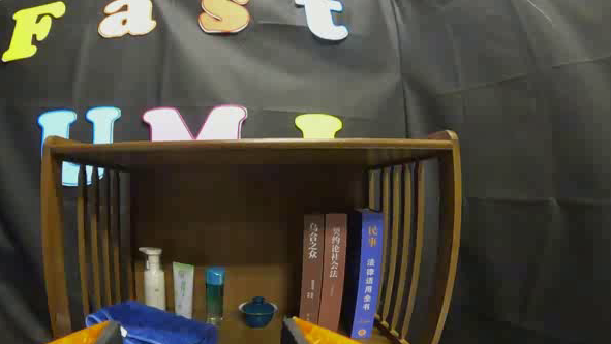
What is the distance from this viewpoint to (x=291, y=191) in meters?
0.750

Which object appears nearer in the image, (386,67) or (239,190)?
(239,190)

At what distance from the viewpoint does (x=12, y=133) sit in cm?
88.3

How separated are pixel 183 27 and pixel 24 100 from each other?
0.691m

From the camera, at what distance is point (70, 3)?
39.47 inches

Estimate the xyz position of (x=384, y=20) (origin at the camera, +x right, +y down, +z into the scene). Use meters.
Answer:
(0.380, -0.721, 1.283)

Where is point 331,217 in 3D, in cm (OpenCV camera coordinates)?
(4.8, 9.0, 59.3)

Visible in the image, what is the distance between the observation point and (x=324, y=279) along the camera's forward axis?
1.875ft

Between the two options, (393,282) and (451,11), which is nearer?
(393,282)

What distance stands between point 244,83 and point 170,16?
17.34 inches

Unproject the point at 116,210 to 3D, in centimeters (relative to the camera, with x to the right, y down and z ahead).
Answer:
(-37.0, 8.7, 59.0)

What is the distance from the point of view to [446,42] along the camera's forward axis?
1.110 metres

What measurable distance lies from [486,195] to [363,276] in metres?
0.590

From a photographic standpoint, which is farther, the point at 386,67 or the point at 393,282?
the point at 386,67

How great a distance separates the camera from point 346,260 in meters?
0.628

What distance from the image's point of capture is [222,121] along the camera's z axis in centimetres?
106.8

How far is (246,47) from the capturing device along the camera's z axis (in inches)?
44.90

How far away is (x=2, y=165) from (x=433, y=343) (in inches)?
53.40

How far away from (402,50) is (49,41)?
4.717 ft

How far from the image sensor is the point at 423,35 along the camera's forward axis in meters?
1.205

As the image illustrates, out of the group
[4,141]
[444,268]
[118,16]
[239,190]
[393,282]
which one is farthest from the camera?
[118,16]

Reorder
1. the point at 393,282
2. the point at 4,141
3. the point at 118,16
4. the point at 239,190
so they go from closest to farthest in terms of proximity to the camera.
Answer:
the point at 393,282 → the point at 239,190 → the point at 4,141 → the point at 118,16

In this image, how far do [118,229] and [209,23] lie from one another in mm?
950
